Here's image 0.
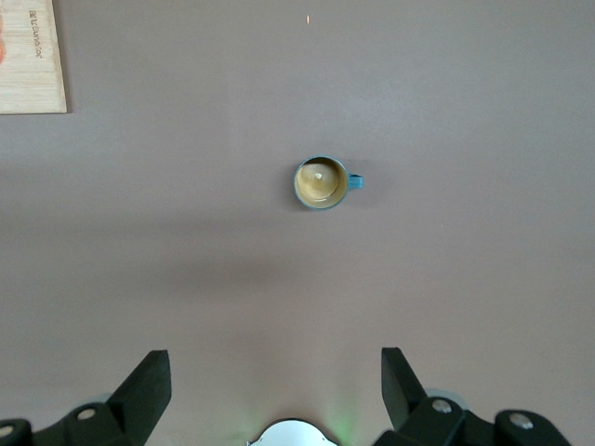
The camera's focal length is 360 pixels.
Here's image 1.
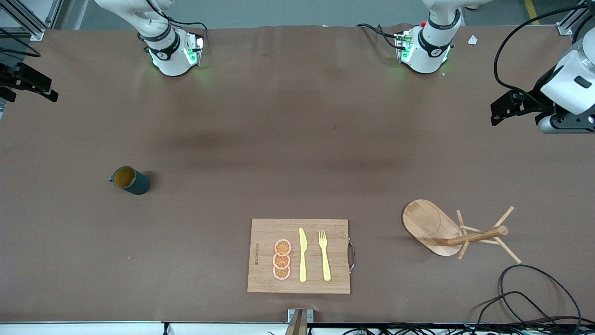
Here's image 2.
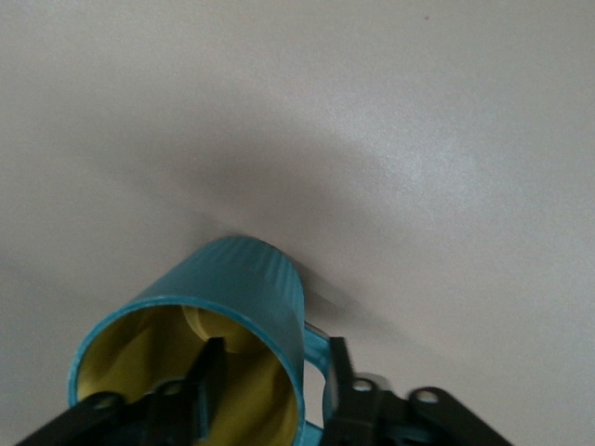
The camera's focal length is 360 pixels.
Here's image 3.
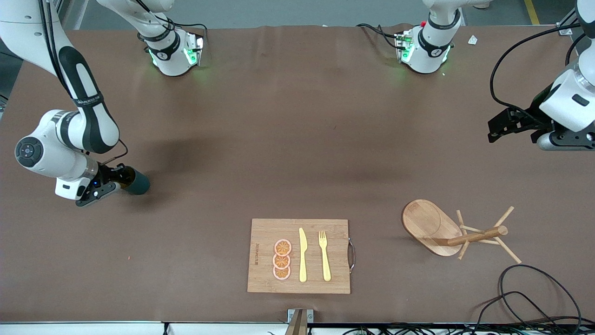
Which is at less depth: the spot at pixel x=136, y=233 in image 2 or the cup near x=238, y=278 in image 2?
The cup near x=238, y=278 in image 2

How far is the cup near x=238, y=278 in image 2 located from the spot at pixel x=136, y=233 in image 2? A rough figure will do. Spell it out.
Ninety-three millimetres

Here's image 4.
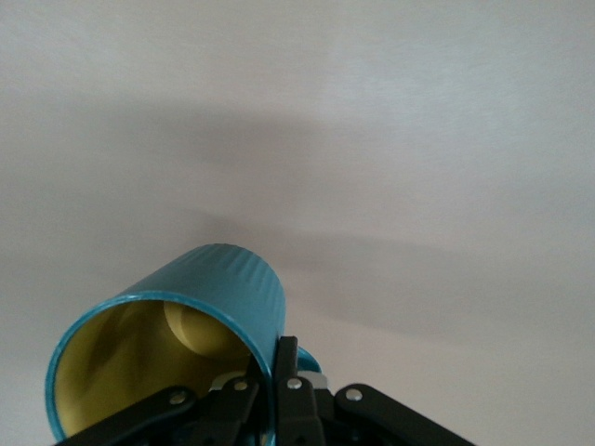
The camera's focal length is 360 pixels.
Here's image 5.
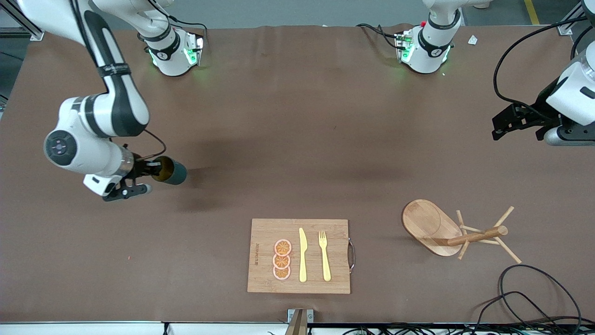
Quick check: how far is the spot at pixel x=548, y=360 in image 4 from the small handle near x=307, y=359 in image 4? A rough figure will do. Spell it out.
Two hundred thirty-five millimetres

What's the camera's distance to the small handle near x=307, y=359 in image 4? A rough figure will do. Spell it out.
Two hundred twenty millimetres

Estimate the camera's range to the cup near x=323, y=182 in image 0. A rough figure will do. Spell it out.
Six hundred twenty-five millimetres

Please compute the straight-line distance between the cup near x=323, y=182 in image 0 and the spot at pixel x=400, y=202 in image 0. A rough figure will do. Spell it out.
One hundred forty-one millimetres

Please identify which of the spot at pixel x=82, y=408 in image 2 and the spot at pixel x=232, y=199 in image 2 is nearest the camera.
The spot at pixel x=82, y=408 in image 2

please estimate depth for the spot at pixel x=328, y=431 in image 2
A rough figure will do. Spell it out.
Eighty-eight millimetres

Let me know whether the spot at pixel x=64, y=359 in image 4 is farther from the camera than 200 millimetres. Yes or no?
No

